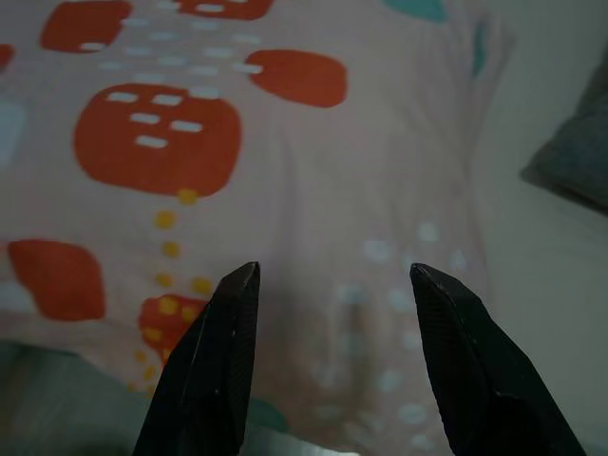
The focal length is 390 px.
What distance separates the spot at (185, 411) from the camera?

6.5 centimeters.

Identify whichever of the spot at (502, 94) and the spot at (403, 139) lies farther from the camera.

The spot at (502, 94).

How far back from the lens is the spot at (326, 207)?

20.4 centimeters.

